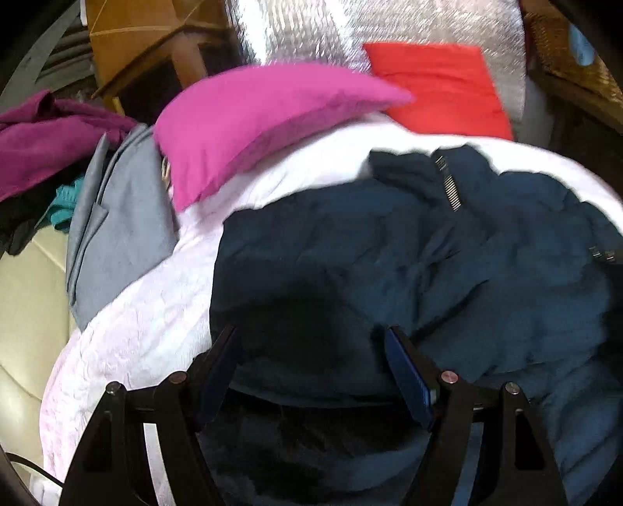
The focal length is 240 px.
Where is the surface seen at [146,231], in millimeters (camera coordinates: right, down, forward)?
(-281, -62, 341)

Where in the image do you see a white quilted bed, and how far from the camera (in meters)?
[148,335], 0.246 meters

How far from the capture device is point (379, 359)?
118 mm

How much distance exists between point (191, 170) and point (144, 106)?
59.8 cm

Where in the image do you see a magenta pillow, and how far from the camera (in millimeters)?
(253,125), 272 millimeters

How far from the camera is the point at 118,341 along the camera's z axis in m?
0.249

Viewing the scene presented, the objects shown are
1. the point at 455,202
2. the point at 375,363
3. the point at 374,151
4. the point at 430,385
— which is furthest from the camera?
the point at 374,151

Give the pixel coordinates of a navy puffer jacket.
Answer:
[467, 273]

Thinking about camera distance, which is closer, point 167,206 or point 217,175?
point 217,175

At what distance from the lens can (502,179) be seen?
0.800 ft

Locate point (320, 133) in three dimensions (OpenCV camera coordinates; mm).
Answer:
(19, -235, 374)

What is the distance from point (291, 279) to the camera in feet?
0.562

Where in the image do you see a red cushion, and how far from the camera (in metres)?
[436, 86], 0.464 metres

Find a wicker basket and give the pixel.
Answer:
[565,51]

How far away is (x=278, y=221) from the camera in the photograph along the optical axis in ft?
0.786

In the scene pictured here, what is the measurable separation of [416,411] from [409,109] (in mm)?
669

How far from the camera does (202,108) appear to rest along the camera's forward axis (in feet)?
0.941

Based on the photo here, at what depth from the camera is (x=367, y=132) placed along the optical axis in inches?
15.00

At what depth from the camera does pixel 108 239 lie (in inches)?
12.53

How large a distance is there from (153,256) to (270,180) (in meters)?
0.237

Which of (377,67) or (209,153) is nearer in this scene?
(209,153)

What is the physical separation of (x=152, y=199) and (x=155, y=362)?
11.39 inches
